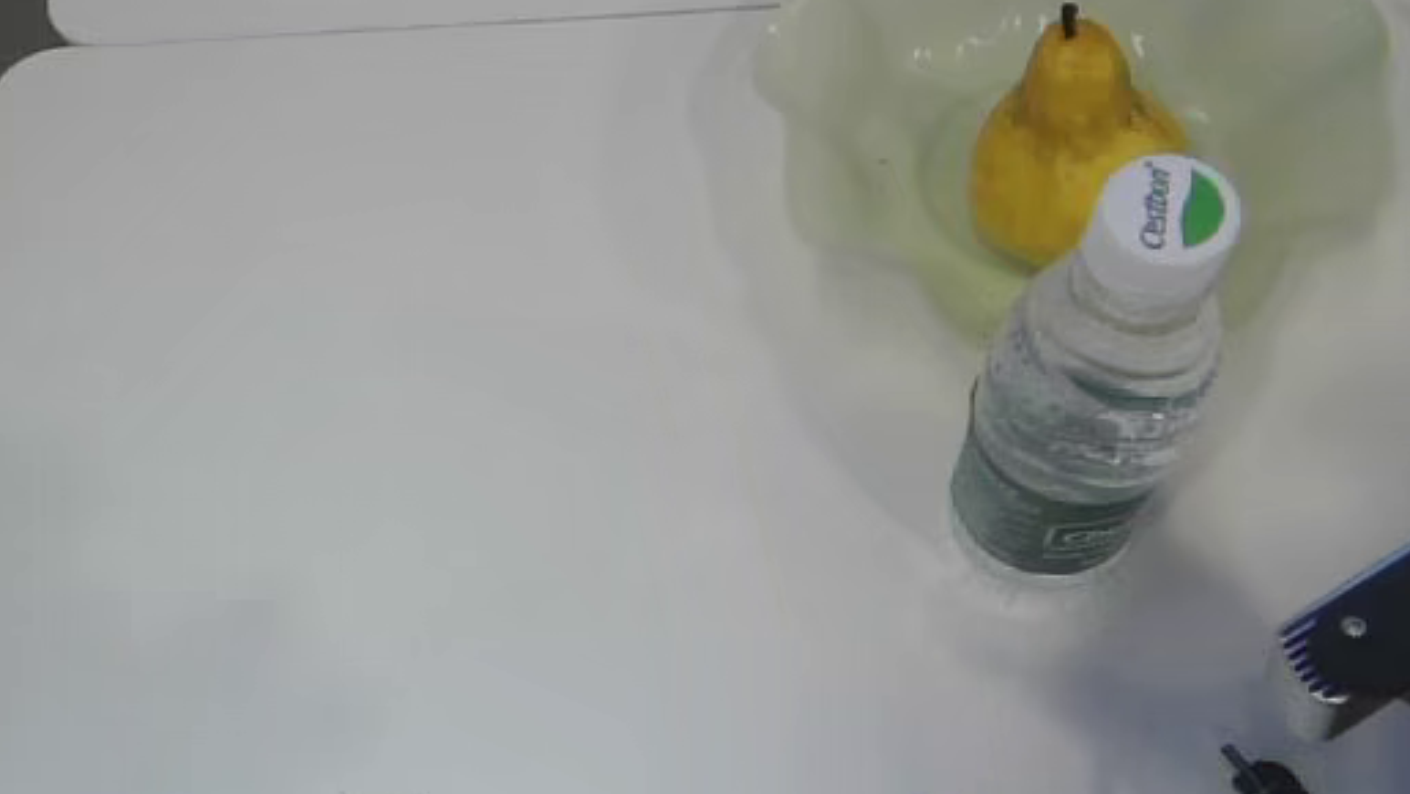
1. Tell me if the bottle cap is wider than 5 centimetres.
no
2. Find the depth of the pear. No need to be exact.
That's 45 centimetres.
